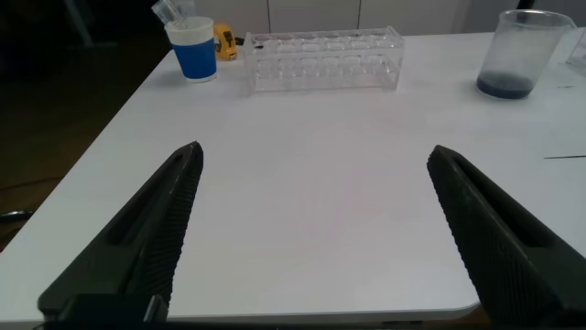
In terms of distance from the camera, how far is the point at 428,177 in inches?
12.26

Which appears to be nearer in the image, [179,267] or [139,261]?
[139,261]

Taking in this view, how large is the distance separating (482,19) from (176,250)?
4.824 feet

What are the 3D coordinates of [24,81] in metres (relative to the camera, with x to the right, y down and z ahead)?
(-2.160, -0.680, 2.403)

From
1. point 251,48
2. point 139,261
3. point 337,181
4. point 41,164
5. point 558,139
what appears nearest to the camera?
point 139,261

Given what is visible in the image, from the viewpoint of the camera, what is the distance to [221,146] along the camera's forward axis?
371 mm

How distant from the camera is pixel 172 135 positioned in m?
0.395

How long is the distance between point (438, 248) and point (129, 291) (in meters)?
0.246

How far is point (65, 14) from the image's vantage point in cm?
284.9

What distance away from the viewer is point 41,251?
263 millimetres

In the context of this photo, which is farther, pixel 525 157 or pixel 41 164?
pixel 41 164

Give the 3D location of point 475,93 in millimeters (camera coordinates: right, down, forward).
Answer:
(283, -107, 441)

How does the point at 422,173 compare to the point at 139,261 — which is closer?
the point at 139,261

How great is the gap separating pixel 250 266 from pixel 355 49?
1.123 feet

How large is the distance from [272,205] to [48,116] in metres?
2.338

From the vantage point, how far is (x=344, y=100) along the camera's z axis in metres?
0.443

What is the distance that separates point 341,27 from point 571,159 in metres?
1.163

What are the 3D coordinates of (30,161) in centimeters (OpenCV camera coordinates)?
(-141.2, -1.3, 160.8)

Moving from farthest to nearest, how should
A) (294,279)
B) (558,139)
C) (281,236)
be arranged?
(558,139) → (281,236) → (294,279)

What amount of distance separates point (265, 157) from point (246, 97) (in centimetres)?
15.3

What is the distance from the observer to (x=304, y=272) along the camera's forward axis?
236mm

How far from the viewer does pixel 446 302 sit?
21.2 cm

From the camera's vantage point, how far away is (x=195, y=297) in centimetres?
22.5
